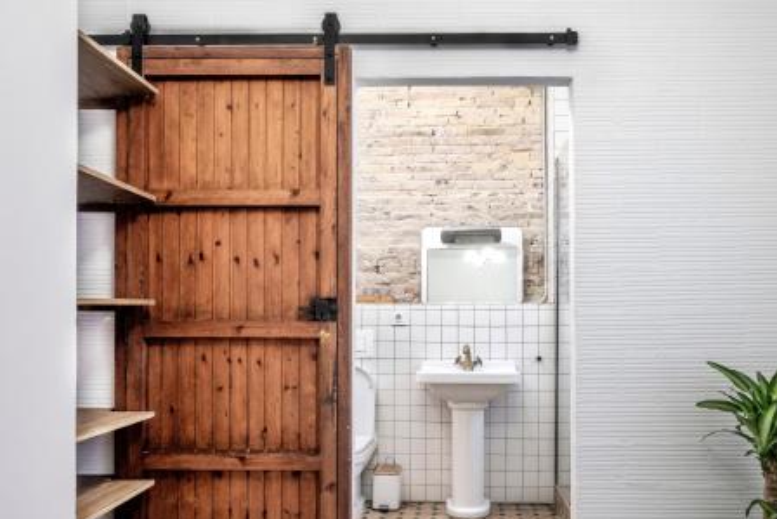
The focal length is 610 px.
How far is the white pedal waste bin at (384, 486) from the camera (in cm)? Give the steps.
Edge pixels: (387, 461), (386, 511)
True size: about 31.5 cm
Size in the image = sqrt((387 - 386)^2 + (511 - 461)^2) = 50 px
Depth = focal length * true size / size in the image = 610 * 31.5 / 50 = 384.3 cm
